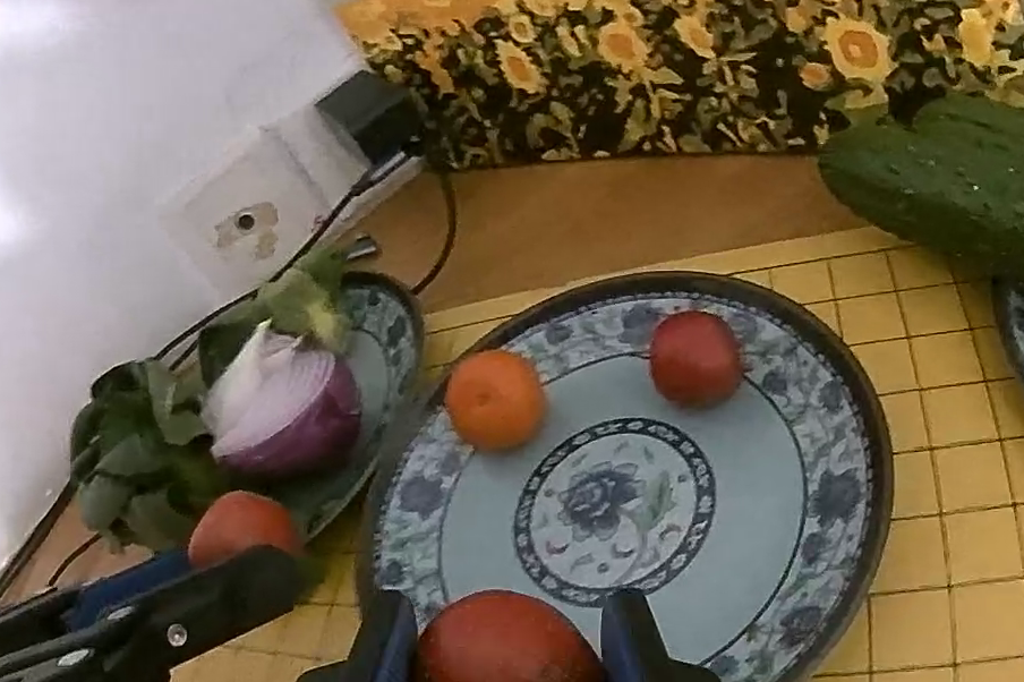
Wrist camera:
**For a robot that picked up the small red fruit located at (696, 358), which way would it carry it to reach the orange located at (495, 398), left or right in the frame?**
left

**Pick the dark red fruit located at (509, 679) as your reference: is the small red fruit located at (696, 358) to the left or to the right in the frame?**
right

**The dark red fruit located at (509, 679) is where the orange located at (495, 398) needs to go. Does it have to move closer to the camera or farther from the camera?**
closer

**The small red fruit located at (696, 358) stays put while the dark red fruit located at (509, 679) is moved to it. Is that move closer to the camera or farther from the camera?**
farther

**The orange located at (495, 398) doesn't move. Which direction in the frame, up or down, does the dark red fruit located at (509, 679) have to travel to reach it?**
up

**Down or up in the picture: which way must the dark red fruit located at (509, 679) go to end up at the small red fruit located at (696, 358)?**
up

**Is the small red fruit located at (696, 358) narrow enough to fit between fingers that open to 4.6 cm?**
yes

